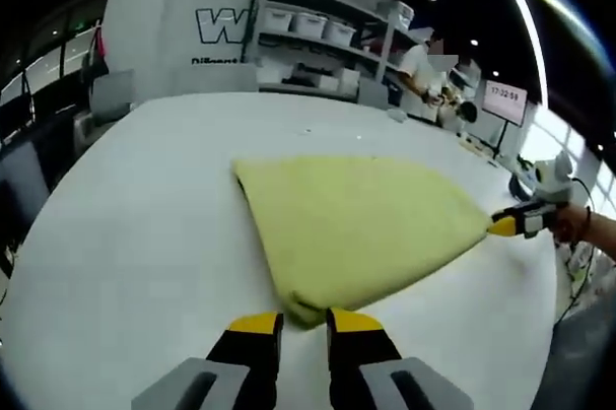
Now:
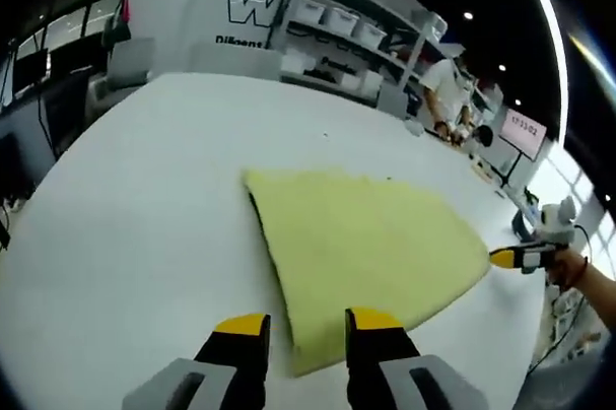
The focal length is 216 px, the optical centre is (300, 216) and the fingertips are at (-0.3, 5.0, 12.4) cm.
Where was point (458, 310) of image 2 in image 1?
[459, 269]
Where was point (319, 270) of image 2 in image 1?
[309, 243]
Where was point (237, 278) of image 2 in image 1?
[230, 261]
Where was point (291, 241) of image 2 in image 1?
[280, 219]
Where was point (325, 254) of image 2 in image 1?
[314, 227]
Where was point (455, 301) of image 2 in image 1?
[455, 260]
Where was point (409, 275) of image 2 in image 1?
[401, 238]
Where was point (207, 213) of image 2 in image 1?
[199, 206]
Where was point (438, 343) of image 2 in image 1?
[440, 308]
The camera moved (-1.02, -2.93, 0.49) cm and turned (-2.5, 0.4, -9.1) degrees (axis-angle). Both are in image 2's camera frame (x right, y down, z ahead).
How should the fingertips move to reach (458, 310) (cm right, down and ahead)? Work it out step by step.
Match in image 1: (459, 269)
Lens distortion: too large to triangulate
Depth ≈ 18.3 cm
Right of the camera ≈ 18.4 cm
Down from the camera ≈ 10.9 cm
From the fingertips = (right, down, depth) - fingertips = (18.4, 10.9, 18.3) - (-0.3, 5.0, 12.4) = (18.7, 5.9, 5.9) cm
If I closed now, would that point be between the fingertips? no
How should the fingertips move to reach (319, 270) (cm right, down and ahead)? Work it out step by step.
Match in image 1: (309, 243)
Lens distortion: small
Corrected for the turn = (309, 243) rotated by (2.5, -0.4, 9.1) degrees = (304, 234)
Disparity in y = 234 - 270 = -36 px
Pixels from centre = 234 - 216 = 18 px
Depth = (focal length * move down - pixels from centre * move ahead) / disparity = (216 * (-2.93) - 18 * 0.49) / (-36) = (-632.88 - 8.82) / (-36) = -641.7 / (-36) = 17.8 cm
Right of the camera ≈ 1.6 cm
Down from the camera ≈ 4.6 cm
From the fingertips = (right, down, depth) - fingertips = (1.6, 4.6, 17.8) - (-0.3, 5.0, 12.4) = (1.9, -0.4, 5.4) cm
If I closed now, would that point be between the fingertips? no
